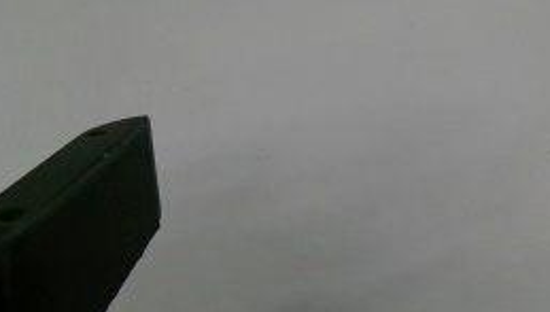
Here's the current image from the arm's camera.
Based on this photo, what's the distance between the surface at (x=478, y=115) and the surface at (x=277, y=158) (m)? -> approx 0.081 meters
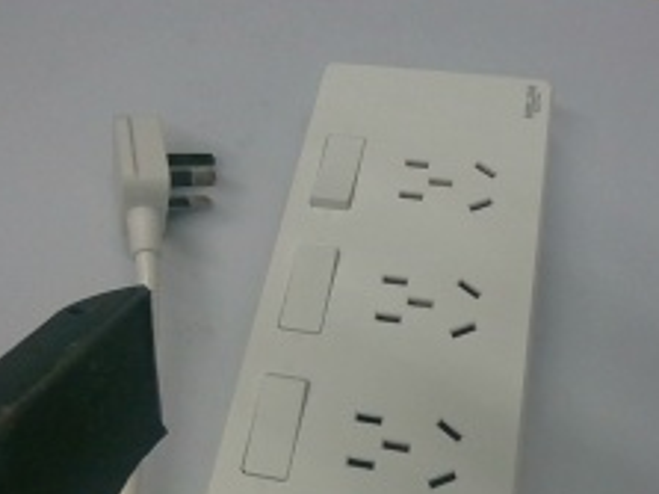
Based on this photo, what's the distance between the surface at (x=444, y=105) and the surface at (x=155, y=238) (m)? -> approx 0.111 meters
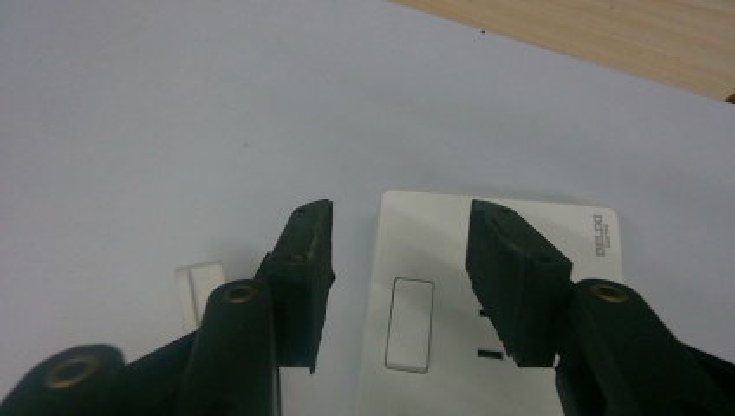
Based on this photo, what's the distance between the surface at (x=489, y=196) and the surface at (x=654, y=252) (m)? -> approx 0.066 meters
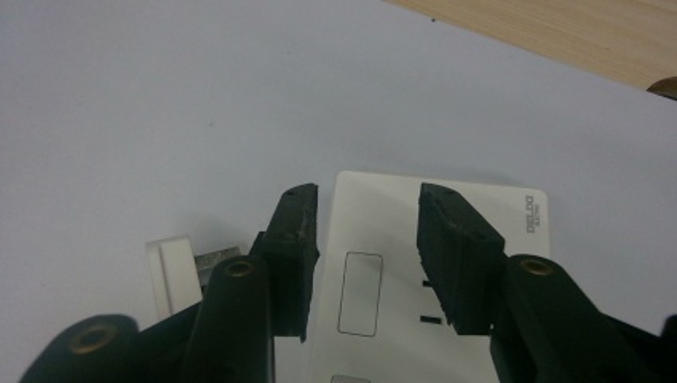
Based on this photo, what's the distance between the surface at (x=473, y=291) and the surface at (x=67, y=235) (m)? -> approx 0.194 meters
